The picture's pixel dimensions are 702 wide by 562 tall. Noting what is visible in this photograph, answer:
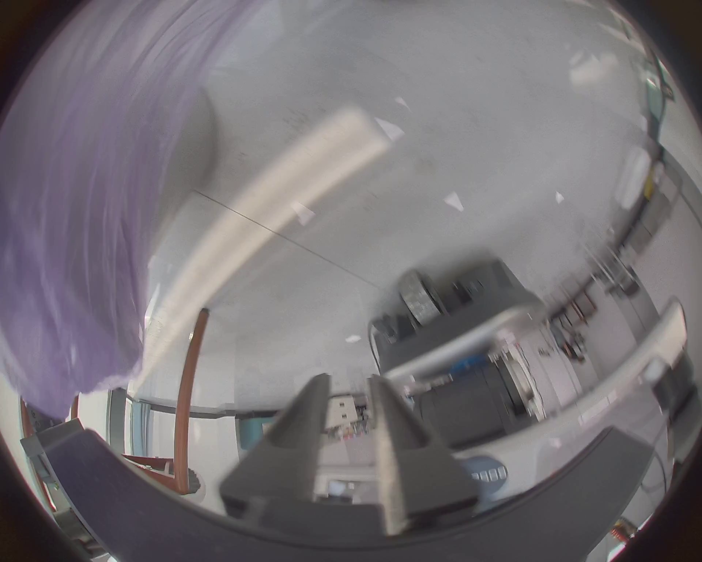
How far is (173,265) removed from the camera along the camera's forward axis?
11.17 inches

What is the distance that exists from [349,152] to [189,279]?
1.247 ft

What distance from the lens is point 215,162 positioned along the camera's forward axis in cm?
20.2

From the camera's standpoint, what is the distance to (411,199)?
30.1 centimetres

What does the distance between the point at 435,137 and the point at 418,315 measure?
12.92 inches

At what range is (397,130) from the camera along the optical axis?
215 millimetres

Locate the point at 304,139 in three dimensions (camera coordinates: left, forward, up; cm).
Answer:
(5.9, 20.9, 18.4)

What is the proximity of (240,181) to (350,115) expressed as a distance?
0.174 meters

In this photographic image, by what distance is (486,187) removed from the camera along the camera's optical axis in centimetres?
29.5

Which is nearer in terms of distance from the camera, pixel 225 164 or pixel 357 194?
pixel 225 164

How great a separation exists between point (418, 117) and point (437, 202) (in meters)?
0.151

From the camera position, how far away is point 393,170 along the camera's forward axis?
0.853 ft

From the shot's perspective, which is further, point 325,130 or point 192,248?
point 192,248

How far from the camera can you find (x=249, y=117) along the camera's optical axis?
170 millimetres

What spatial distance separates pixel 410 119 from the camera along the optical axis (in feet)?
0.670

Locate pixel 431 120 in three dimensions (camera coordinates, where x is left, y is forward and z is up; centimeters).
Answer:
(-11.6, 20.6, 22.9)

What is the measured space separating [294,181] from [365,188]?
106mm

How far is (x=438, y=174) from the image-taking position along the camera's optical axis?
0.271 m

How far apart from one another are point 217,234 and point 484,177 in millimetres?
485

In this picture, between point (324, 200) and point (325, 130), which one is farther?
point (324, 200)

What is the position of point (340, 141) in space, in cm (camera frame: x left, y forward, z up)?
(1.2, 21.8, 18.7)
